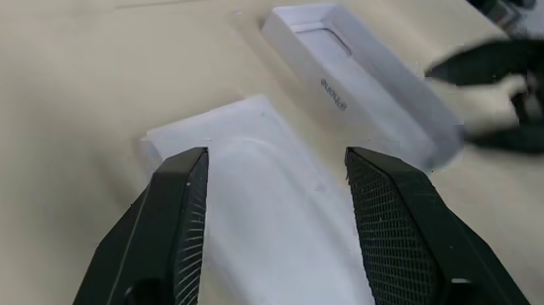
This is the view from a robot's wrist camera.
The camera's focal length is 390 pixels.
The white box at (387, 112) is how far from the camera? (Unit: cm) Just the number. 32
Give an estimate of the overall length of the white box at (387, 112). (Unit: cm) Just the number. 18
